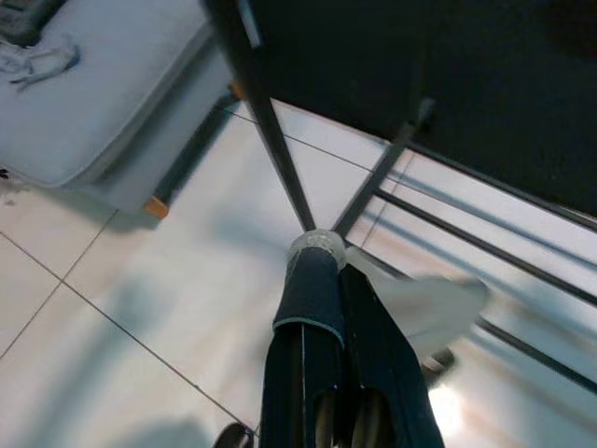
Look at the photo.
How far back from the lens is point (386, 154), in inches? 25.2 in.
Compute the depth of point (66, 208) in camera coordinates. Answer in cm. 93.1 cm.
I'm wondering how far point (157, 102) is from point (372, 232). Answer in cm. 43.8 cm.
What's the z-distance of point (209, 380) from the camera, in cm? 69.9 cm.
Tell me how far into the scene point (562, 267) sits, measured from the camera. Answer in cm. 61.7 cm.
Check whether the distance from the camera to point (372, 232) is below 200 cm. Yes.
